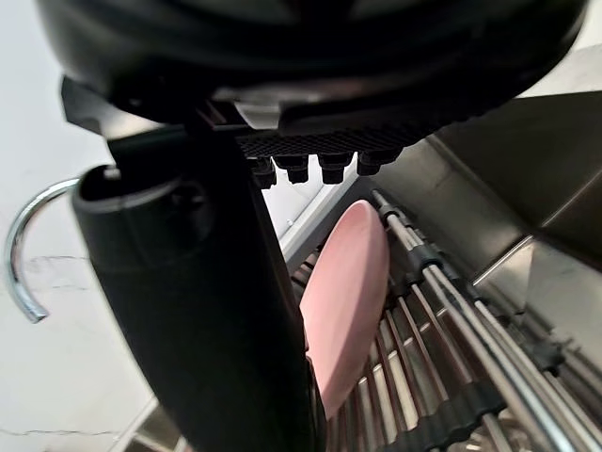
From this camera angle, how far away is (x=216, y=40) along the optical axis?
0.137 ft

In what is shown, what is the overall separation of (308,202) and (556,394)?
37.7 centimetres

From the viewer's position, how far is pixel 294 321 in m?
0.070

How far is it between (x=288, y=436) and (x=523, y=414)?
99 millimetres

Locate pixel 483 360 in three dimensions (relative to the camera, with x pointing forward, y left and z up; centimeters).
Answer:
(13.6, -8.5, -6.2)

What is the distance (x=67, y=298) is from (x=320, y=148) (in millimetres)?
599

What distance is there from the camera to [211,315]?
0.051 metres

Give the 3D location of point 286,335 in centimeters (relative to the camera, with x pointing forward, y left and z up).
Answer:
(6.4, 0.4, -2.4)

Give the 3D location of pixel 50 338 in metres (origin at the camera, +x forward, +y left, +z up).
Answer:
(0.517, 0.467, -0.197)

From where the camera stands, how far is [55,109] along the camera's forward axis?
1.277 feet

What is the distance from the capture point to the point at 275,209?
460 millimetres

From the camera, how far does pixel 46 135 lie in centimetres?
39.6

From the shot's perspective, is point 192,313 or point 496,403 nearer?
point 192,313

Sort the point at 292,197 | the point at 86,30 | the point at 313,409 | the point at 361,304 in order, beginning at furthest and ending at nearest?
the point at 292,197 > the point at 361,304 > the point at 313,409 > the point at 86,30

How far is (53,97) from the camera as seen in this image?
384 mm

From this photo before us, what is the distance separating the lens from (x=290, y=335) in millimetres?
65

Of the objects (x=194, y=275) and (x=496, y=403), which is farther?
(x=496, y=403)

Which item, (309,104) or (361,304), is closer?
(309,104)

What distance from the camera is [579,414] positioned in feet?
0.336

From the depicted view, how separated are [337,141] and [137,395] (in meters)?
0.696

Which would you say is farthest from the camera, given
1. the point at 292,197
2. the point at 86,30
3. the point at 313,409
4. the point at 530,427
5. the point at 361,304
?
the point at 292,197

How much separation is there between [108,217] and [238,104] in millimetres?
29
